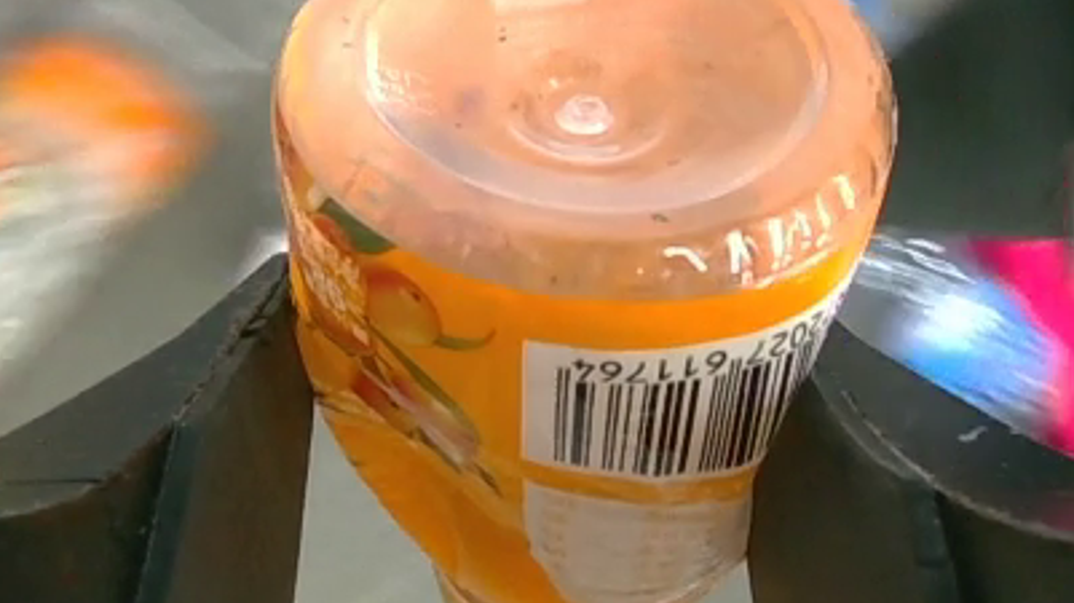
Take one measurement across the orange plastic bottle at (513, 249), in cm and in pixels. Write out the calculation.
Actual span ≈ 5.3 cm
Edges: (277, 155), (809, 368)
Apparent span = √((809 - 277)² + (368 - 155)²) = 573 px
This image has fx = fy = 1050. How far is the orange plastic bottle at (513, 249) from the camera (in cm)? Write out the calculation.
Depth = focal length · actual span / apparent span = 1050 · 5.3 / 573 = 9.7 cm
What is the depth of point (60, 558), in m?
0.06
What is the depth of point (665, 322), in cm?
8.5
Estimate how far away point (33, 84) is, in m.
0.34
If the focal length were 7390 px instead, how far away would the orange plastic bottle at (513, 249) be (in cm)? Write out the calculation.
Depth = focal length · actual span / apparent span = 7390 · 5.3 / 573 = 68.4 cm
